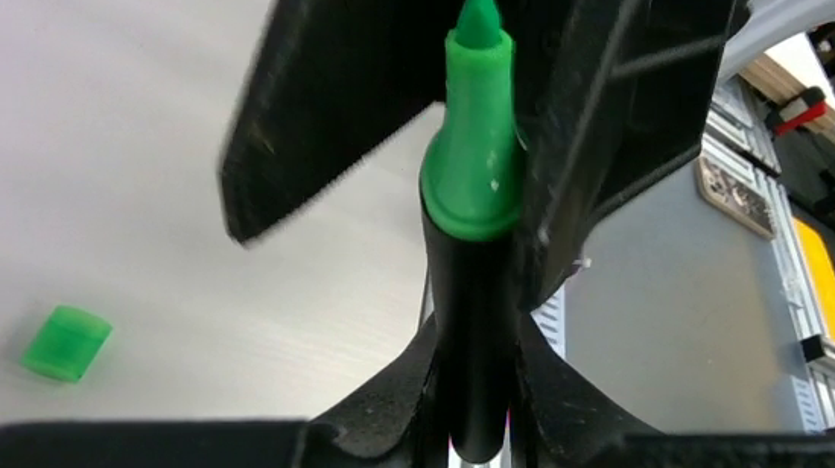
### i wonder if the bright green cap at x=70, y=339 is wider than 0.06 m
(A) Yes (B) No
B

